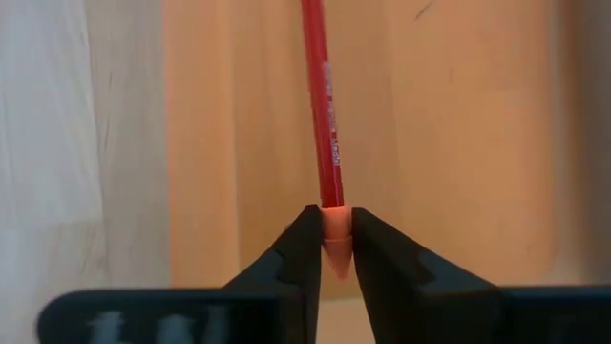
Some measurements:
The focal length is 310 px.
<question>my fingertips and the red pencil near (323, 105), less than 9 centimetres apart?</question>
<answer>yes</answer>
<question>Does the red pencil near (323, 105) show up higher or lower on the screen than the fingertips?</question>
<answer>higher</answer>
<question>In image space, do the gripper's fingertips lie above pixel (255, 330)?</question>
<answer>yes</answer>
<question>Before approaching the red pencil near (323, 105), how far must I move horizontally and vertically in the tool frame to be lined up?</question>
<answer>left 0.4 centimetres, then up 3.8 centimetres</answer>
